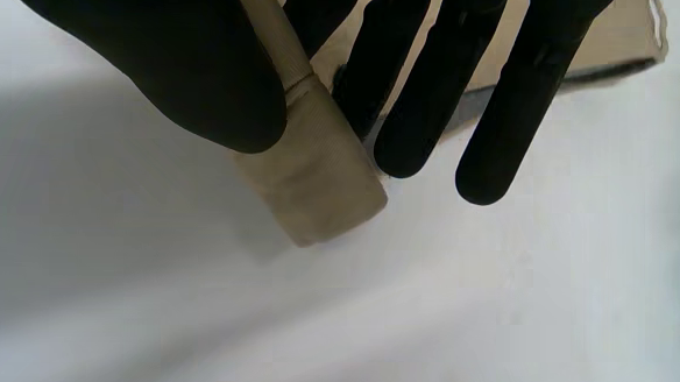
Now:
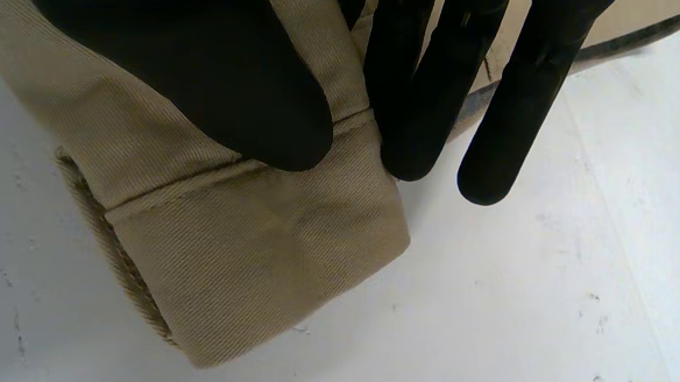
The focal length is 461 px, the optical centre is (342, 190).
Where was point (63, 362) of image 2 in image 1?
[154, 277]
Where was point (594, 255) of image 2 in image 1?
[520, 241]
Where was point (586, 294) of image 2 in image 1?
[509, 269]
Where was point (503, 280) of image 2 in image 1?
[442, 253]
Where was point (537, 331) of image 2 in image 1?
[465, 291]
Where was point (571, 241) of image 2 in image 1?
[501, 229]
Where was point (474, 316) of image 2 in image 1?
[417, 275]
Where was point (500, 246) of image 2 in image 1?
[442, 229]
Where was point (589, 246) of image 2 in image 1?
[517, 234]
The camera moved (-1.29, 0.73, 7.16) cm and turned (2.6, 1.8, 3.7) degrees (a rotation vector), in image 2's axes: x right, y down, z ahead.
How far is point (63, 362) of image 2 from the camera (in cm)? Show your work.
Same point in image 1: (154, 277)
Lens distortion: small
Without the rotation = (154, 277) rotated by (-2.6, -1.8, -3.7) degrees = (142, 313)
Parallax in x = 142 − 63 = 79 px
Pixels from centre = 142 − 342 = -200 px
Depth = (focal length × move right − pixels from centre × move ahead) ÷ parallax = (461 × (-1.29) − (-200) × 7.16) ÷ 79 = (-594.69 − (-1432)) ÷ 79 = 837.31 ÷ 79 = 10.6 cm
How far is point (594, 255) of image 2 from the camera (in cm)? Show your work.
Same point in image 1: (520, 241)
Lens distortion: small
Without the rotation = (520, 241) rotated by (-2.6, -1.8, -3.7) degrees = (508, 250)
Parallax in x = 508 − 594 = -86 px
Pixels from centre = 508 − 342 = 166 px
Depth = (focal length × move right − pixels from centre × move ahead) ÷ parallax = (461 × (-1.29) − 166 × 7.16) ÷ (-86) = (-594.69 − 1188.56) ÷ (-86) = -1783.25 ÷ (-86) = 20.7 cm
